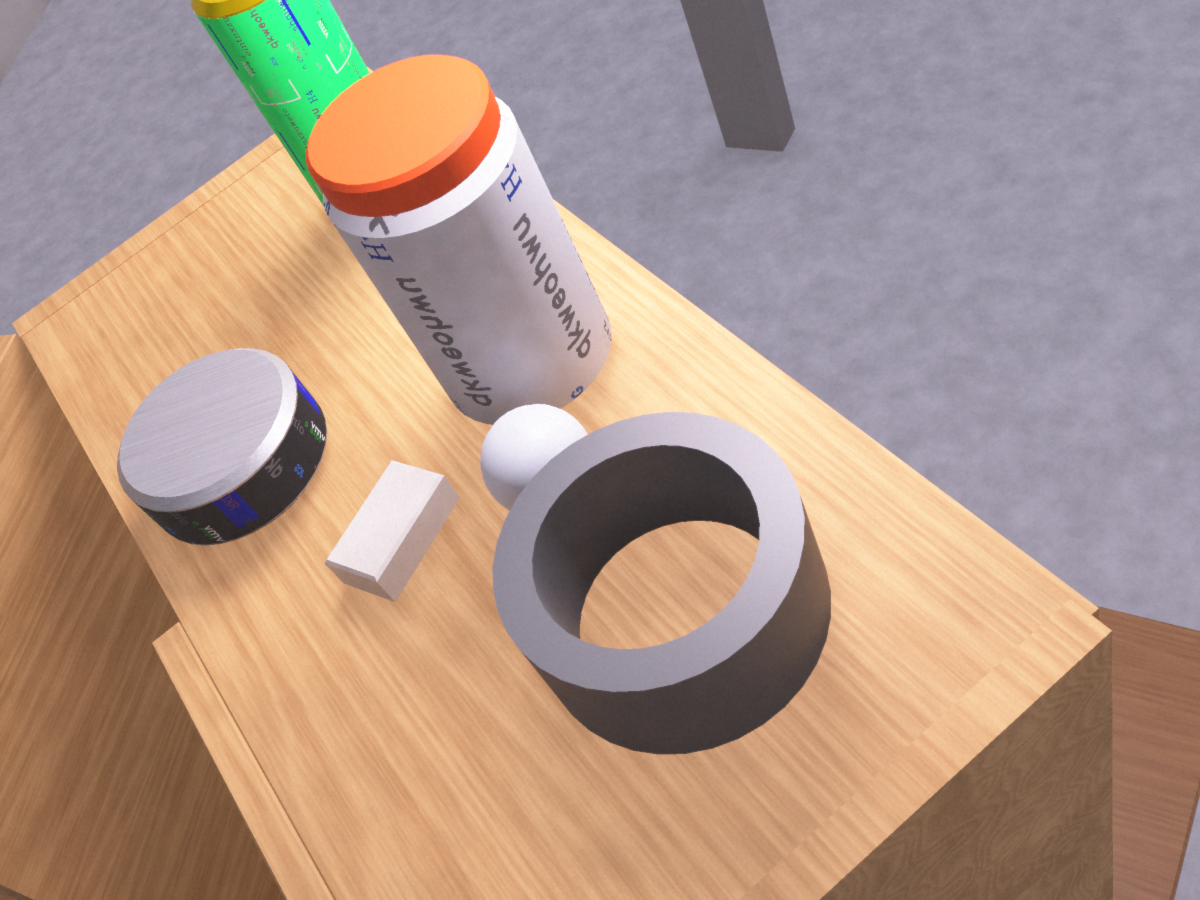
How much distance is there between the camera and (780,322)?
8.454 feet

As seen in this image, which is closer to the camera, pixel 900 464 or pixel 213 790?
pixel 900 464

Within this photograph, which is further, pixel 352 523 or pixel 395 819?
pixel 352 523

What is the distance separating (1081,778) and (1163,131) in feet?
8.015

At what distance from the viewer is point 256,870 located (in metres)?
0.837

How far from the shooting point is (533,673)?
439 millimetres

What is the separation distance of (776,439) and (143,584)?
0.452 meters

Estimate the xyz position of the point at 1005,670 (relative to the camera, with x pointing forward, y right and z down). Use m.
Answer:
(0.385, 0.126, 0.068)

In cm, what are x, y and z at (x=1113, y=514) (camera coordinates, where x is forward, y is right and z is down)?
(209.1, 86.4, 10.9)

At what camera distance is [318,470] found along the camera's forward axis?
1.747ft

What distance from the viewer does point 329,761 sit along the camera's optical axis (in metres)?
0.445

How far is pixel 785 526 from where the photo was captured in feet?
1.260

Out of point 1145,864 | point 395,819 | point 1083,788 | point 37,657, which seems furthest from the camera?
point 1145,864

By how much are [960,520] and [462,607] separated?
18.3 cm

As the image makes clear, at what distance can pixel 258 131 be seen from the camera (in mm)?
3661

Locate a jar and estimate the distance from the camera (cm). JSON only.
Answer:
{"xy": [460, 235], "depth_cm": 42.5}

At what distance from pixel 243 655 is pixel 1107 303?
7.176ft

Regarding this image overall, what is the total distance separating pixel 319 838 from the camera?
42.8cm

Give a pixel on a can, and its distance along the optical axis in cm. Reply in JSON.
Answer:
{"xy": [222, 446], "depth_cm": 50.8}
